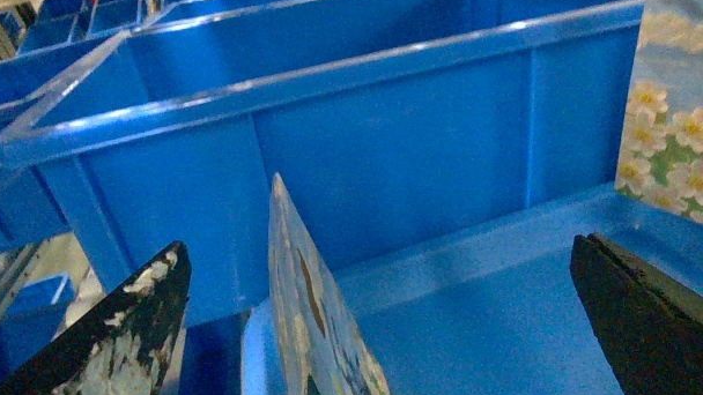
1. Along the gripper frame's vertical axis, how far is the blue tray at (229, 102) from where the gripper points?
down: 4.4 cm
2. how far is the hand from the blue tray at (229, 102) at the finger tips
19.3 cm
